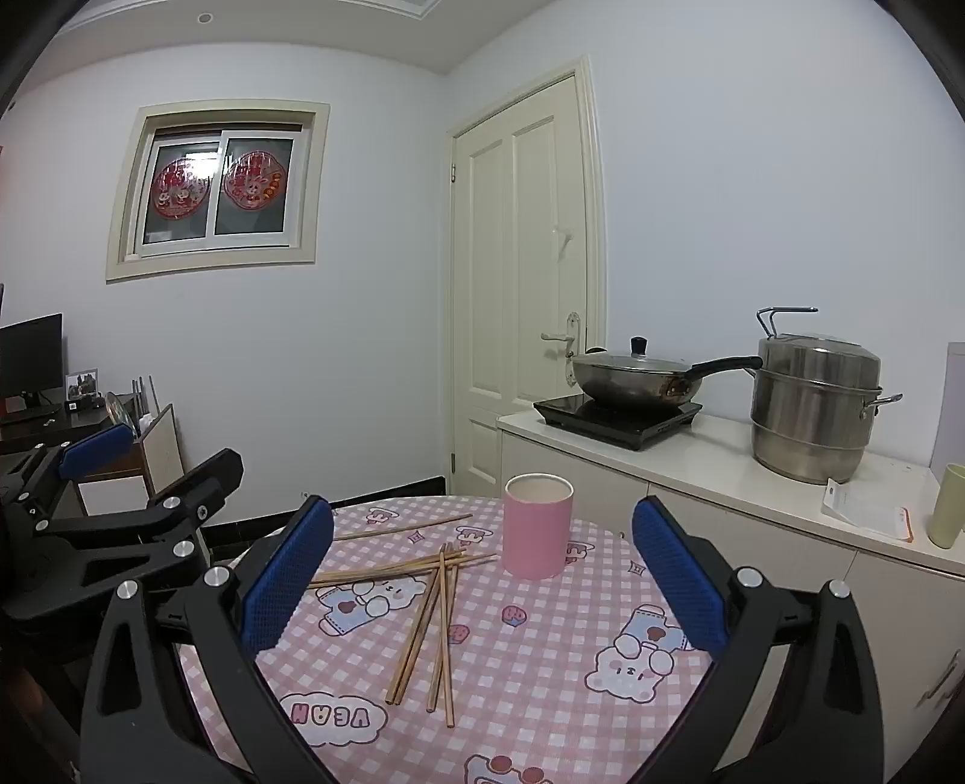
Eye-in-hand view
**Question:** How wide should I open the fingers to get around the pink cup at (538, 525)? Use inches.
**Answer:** 3.1 inches

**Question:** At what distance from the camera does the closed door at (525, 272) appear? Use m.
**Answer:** 1.420 metres

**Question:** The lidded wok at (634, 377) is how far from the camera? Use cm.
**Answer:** 69.6 centimetres

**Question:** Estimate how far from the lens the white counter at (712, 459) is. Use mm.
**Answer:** 583 millimetres

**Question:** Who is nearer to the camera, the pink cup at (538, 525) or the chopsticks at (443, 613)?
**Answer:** the chopsticks

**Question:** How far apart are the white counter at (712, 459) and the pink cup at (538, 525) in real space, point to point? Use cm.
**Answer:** 41.3 centimetres

